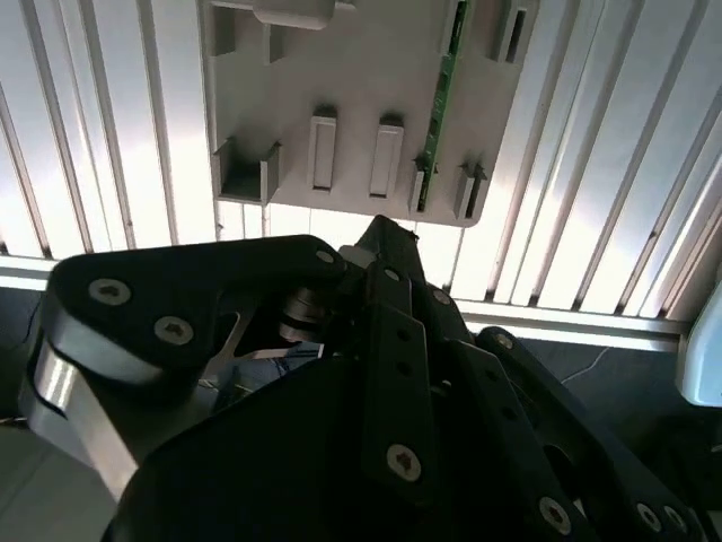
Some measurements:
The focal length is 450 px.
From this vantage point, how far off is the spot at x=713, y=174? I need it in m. about 0.333 m
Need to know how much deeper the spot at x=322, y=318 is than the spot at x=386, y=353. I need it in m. about 0.027 m
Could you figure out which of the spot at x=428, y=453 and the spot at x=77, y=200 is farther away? the spot at x=77, y=200
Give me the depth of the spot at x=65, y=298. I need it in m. about 0.070 m
